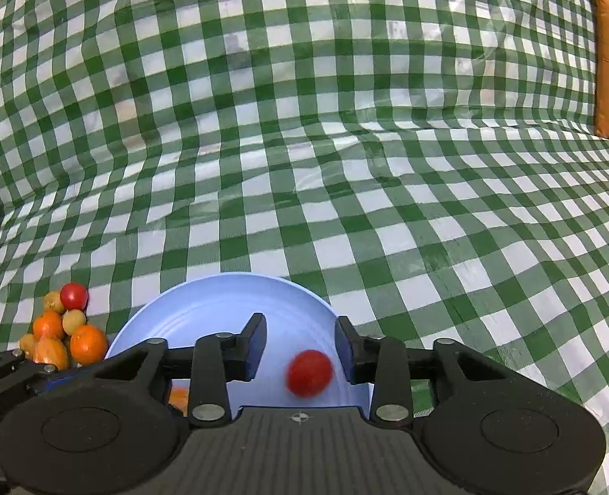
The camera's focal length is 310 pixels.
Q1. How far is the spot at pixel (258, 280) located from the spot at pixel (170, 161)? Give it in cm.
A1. 27

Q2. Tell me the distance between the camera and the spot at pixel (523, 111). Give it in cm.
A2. 46

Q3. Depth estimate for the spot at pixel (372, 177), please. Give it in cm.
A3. 36

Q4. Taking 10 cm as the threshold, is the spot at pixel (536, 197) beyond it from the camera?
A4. yes

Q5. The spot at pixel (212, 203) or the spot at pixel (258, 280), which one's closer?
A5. spot at pixel (258, 280)

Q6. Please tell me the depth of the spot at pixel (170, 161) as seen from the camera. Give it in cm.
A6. 40

